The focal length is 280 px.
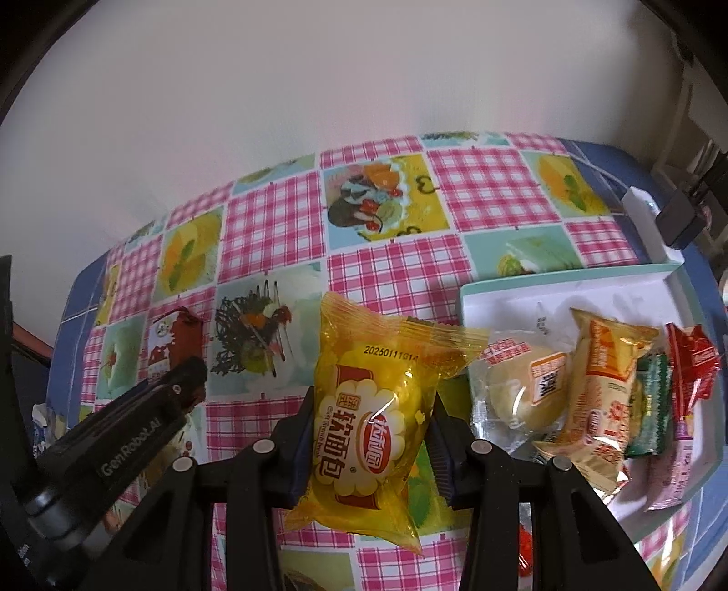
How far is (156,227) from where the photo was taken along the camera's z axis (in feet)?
1.08

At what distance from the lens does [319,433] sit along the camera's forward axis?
0.308 ft

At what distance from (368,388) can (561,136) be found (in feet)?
1.55

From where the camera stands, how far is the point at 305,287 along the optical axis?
0.801 ft

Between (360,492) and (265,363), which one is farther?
(265,363)

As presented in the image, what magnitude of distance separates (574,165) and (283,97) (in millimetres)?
386

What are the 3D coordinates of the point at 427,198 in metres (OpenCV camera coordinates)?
(0.059, -0.123, 0.261)

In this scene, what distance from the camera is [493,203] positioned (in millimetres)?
250

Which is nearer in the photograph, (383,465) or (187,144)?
(383,465)

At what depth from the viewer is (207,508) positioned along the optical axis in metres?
0.06

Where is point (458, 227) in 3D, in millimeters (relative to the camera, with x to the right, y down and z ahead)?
(84, -87, 244)

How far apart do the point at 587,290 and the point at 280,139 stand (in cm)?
37.8

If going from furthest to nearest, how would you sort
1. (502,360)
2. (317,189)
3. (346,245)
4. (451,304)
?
(317,189)
(346,245)
(451,304)
(502,360)

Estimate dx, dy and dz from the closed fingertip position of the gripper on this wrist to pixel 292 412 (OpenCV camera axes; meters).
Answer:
(-0.059, 0.035, 0.072)

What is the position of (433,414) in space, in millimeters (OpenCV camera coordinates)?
(24, 36, 100)

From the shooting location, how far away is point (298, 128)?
27.9 cm

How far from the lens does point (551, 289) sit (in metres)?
0.19

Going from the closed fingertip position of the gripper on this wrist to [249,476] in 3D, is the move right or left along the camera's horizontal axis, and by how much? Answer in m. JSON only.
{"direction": "left", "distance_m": 0.034}

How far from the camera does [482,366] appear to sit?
0.14 meters

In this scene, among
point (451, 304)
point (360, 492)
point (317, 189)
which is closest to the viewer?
point (360, 492)

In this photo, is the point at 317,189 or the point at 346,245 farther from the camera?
the point at 317,189

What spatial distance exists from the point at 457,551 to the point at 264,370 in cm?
20.8

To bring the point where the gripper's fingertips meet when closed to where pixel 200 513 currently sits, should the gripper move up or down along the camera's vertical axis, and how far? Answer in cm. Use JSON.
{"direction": "down", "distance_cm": 2.0}

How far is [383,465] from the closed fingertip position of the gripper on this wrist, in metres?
0.04

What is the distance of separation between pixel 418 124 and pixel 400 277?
22.2 centimetres

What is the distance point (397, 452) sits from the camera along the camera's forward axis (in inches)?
3.59

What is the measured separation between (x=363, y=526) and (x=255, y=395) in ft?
0.51
